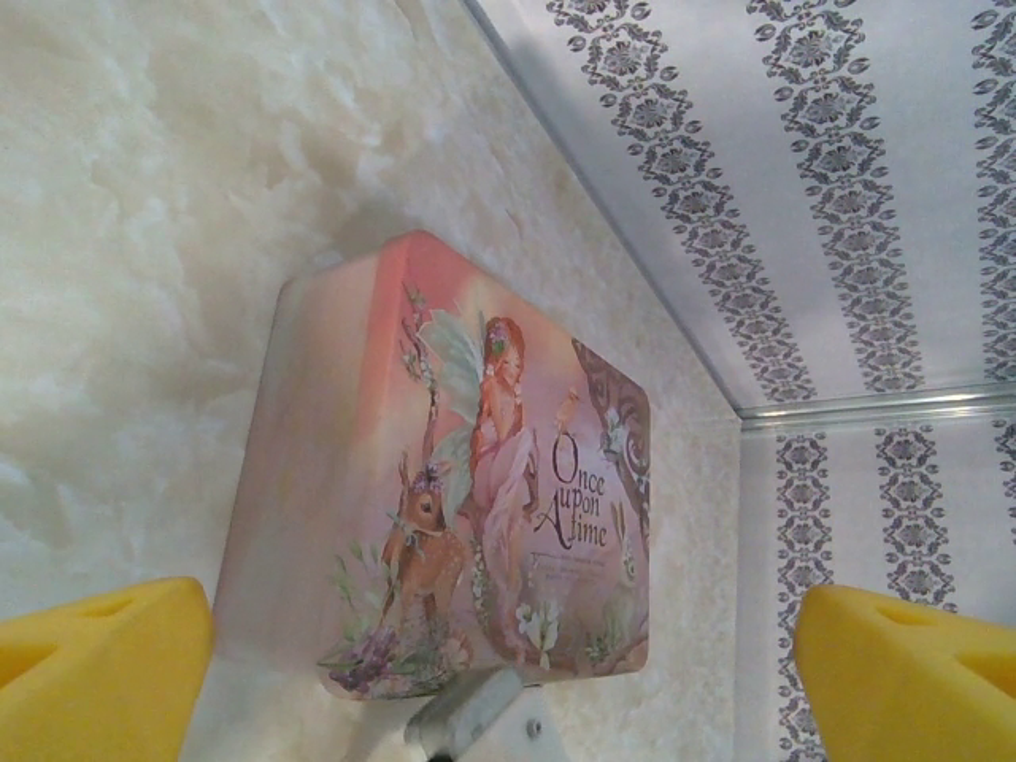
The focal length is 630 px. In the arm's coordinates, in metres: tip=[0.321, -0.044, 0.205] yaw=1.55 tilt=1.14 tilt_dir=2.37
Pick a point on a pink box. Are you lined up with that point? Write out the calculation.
Pink box: at (459, 524)
Spot straight below the gripper: (5, 579)
Gap right in the picture ≈ 0.122 m
Gap up in the picture ≈ 0.022 m
Picture right, in the arm's axes = (cos(yaw), sin(yaw)) = (cos(1.55), sin(1.55)) = (0.021, 1.000)
Picture up, in the arm's axes = (-sin(yaw), cos(yaw)) = (-1.000, 0.021)
Move = gap right · picture right + gap up · picture up = 0.122 · (0.021, 1.000) + 0.022 · (-1.000, 0.021) = (-0.019, 0.122) m
New position = tip + move = (0.321, -0.044) + (-0.019, 0.122) = (0.302, 0.078) m
Distance to move = √((-0.019)² + 0.122²) = 0.123 m
Lined up (within 0.02 m)? 0.123 ≥ 0.02, so no
